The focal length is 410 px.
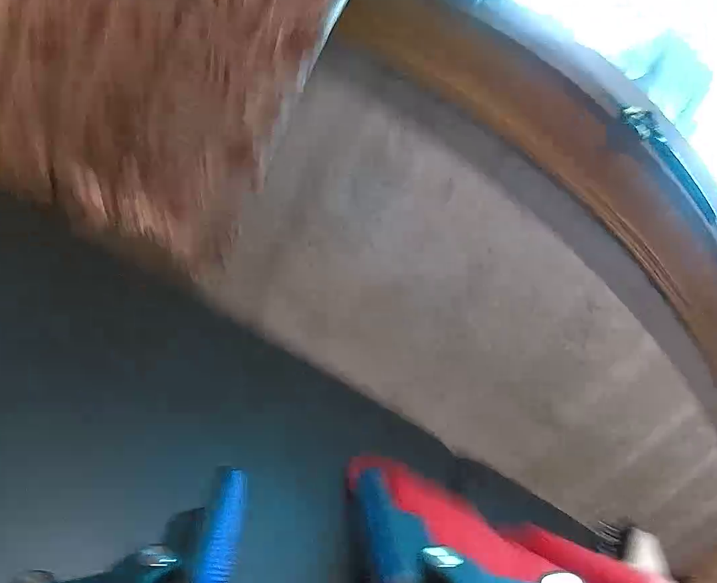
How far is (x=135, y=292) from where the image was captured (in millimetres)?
362

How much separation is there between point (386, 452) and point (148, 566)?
0.367m

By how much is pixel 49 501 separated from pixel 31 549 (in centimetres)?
3.8

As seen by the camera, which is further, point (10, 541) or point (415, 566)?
point (10, 541)

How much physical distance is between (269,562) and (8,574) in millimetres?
195

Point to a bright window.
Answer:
[708,34]

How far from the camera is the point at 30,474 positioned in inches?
7.59

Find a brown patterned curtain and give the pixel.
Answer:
[140, 67]

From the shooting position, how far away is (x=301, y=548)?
280 millimetres

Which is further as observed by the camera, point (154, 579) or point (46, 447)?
point (46, 447)

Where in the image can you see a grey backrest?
(441, 248)

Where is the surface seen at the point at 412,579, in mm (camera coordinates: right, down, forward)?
(12, 55, 66)

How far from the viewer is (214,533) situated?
0.074 m

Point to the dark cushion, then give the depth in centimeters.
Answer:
[93,369], 28.0 centimeters

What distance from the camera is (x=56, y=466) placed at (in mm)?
210

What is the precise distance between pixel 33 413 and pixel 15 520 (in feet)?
0.276

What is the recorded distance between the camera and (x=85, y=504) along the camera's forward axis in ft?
0.675

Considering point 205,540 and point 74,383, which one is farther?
point 74,383

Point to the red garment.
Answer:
(514, 546)

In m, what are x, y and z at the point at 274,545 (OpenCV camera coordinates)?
(-0.061, 0.194, 0.269)

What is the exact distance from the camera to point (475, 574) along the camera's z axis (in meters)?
0.063

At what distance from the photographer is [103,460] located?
0.770ft
